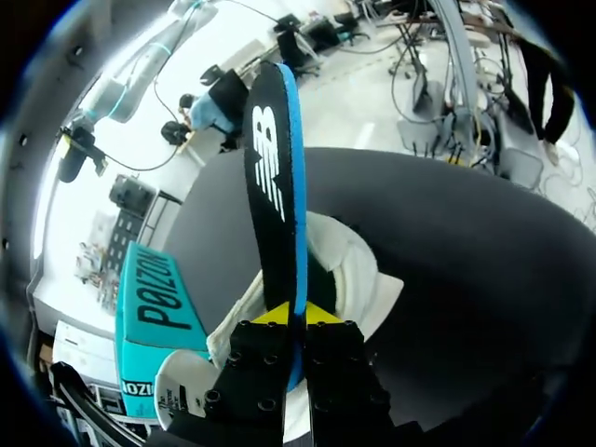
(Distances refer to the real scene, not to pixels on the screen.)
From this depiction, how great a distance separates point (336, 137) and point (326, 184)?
143.3 centimetres

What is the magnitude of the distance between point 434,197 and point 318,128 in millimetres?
1766

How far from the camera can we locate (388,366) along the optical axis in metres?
0.130

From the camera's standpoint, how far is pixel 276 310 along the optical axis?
0.353 feet

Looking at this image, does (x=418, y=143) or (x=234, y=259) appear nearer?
(x=234, y=259)

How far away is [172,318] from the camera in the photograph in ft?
0.897

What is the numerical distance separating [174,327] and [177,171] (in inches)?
110.95

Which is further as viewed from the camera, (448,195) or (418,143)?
(418,143)

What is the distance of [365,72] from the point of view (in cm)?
166.6

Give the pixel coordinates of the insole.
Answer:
(274, 168)

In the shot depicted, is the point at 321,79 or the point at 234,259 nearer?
the point at 234,259

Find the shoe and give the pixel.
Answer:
[358, 271]

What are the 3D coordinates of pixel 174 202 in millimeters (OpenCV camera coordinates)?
(-1828, -388, 2445)

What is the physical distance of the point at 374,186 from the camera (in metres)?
0.213

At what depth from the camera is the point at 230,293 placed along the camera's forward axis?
293 mm

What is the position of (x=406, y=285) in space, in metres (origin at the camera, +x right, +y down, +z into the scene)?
(0.096, 0.051, 0.153)

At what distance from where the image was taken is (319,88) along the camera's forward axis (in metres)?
2.061

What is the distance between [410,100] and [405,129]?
7.74 inches

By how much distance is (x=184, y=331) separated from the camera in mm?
264
